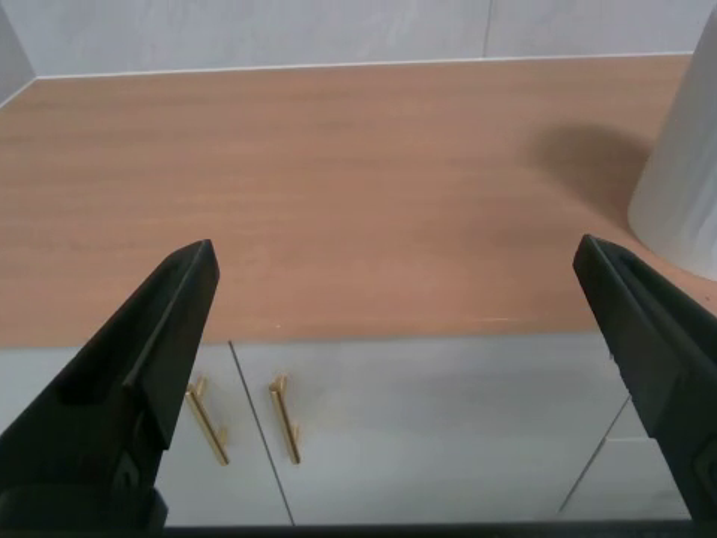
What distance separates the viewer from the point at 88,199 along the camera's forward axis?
1.832ft

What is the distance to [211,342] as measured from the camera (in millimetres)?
405

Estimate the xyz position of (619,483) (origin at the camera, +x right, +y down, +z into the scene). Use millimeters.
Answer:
(367, 303, 676)

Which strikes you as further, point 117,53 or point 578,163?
point 117,53

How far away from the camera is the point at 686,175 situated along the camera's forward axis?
15.40 inches

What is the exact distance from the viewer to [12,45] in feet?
2.630

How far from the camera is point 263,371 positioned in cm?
44.3

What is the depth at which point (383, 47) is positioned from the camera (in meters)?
0.836

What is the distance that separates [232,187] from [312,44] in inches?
15.72

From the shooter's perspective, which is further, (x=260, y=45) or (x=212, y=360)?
(x=260, y=45)

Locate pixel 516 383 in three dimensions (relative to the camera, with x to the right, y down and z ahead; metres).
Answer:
(0.154, 0.112, 0.475)

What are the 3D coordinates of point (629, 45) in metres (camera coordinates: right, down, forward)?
(0.464, -0.383, 0.831)

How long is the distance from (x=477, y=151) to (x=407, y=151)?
87 mm

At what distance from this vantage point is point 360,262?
456 millimetres

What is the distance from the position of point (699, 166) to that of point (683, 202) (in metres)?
0.033

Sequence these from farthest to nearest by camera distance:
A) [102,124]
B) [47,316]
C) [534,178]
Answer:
1. [102,124]
2. [534,178]
3. [47,316]

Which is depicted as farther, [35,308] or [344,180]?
[344,180]

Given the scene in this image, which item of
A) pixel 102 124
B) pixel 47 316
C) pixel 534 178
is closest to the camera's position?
pixel 47 316

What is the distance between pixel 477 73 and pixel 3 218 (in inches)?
27.43

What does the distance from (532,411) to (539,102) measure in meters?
0.448

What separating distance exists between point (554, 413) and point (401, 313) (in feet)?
0.794

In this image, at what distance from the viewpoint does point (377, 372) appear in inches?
17.56

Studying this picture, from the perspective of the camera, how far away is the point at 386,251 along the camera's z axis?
46.5 centimetres
